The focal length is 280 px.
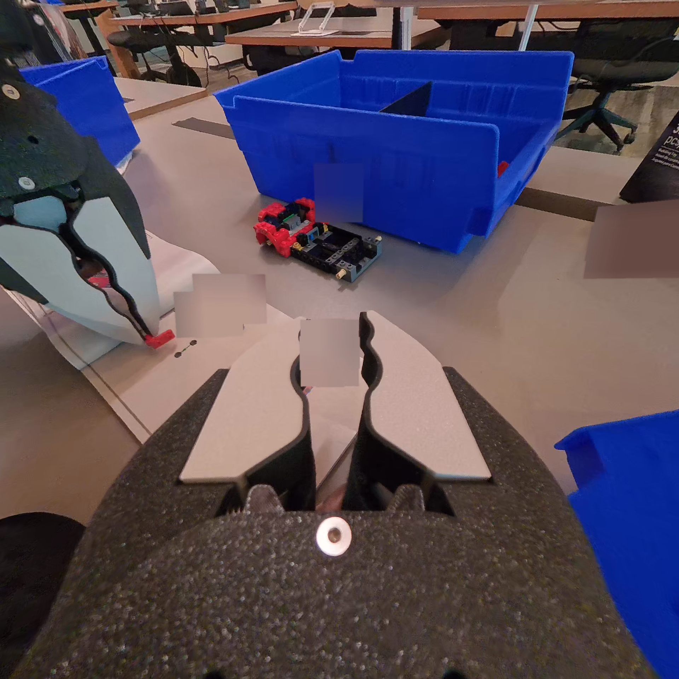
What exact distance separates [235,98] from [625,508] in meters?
0.39

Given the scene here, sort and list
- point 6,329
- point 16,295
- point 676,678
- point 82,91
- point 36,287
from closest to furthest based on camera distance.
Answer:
point 676,678 < point 36,287 < point 6,329 < point 16,295 < point 82,91

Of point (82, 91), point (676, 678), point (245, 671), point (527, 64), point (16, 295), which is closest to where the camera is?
point (245, 671)

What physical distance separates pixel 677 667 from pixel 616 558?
0.03 meters

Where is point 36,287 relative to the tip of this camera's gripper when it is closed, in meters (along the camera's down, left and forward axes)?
(-0.019, 0.167, 0.014)

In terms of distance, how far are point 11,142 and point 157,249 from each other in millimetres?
153

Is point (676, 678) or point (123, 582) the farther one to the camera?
point (676, 678)

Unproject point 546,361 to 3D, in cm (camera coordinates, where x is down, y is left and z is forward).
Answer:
(1.5, -14.1, 19.5)

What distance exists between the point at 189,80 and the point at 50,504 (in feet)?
11.85

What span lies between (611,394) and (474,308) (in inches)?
3.93

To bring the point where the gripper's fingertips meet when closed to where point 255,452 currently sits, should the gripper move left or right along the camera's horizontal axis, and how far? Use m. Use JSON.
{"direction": "left", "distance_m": 0.019}

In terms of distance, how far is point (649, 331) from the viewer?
205 mm

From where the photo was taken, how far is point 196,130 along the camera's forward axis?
0.54 metres

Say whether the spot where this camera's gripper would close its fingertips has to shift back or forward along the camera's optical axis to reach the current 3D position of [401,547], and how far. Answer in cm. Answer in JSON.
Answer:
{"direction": "back", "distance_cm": 9.6}

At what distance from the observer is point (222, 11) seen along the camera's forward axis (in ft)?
5.70

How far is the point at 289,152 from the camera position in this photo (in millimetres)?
284

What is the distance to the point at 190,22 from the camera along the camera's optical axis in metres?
1.74

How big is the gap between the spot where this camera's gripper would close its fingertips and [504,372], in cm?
12.5

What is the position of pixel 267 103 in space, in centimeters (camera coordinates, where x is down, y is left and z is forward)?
(-21.1, 6.4, 25.5)

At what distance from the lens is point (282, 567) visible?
0.150ft

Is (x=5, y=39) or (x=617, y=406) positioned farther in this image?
(x=617, y=406)

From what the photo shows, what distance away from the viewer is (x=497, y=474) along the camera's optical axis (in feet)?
0.21

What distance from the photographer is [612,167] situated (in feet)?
1.18

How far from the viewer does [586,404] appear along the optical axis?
175mm

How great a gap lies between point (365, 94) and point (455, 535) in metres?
0.50

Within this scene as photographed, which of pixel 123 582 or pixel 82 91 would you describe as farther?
pixel 82 91

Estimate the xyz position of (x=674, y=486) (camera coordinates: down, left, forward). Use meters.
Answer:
(0.041, -0.094, 0.080)
